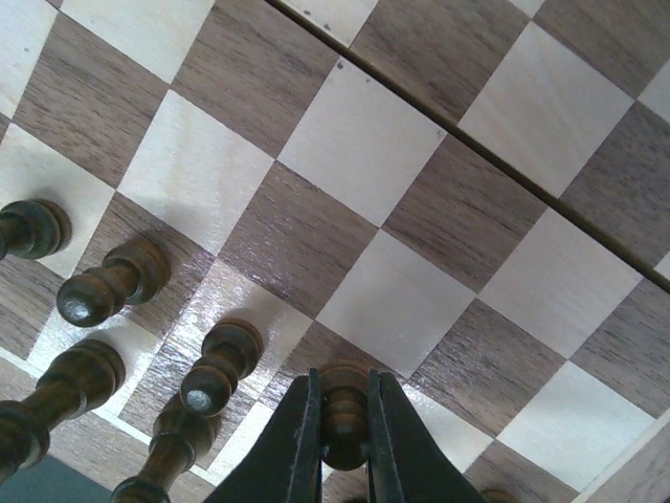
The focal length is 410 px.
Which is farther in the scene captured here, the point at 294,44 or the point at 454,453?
the point at 454,453

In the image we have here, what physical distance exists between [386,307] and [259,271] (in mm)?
34

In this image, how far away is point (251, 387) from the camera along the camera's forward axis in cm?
11.5

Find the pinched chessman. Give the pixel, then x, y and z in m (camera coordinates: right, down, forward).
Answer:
(343, 414), at (0.003, 0.033, 0.083)

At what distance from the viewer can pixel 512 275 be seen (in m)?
0.103

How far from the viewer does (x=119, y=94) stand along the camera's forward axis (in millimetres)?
98

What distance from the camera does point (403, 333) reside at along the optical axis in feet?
0.355

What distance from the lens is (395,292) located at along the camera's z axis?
0.106m

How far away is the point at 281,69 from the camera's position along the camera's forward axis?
9.5cm

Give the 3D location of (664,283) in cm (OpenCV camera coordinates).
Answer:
(8.4, 0.8, 10.2)

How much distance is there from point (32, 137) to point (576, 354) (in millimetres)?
151

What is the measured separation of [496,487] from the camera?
0.117m

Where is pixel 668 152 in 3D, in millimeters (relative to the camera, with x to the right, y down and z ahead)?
(79, -23, 95)

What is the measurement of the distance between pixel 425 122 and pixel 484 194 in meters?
0.022

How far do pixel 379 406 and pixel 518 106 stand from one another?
0.073 meters

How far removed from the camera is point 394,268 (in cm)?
10.4
